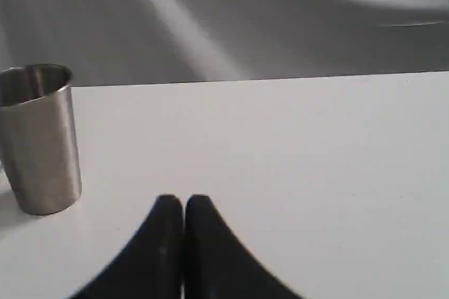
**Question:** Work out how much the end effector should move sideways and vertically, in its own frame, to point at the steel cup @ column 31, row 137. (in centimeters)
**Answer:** You'd move 12.9 centimeters left and 8.3 centimeters down.

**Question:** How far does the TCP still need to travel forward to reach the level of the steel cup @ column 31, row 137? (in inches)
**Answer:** Roughly 10.4 inches.

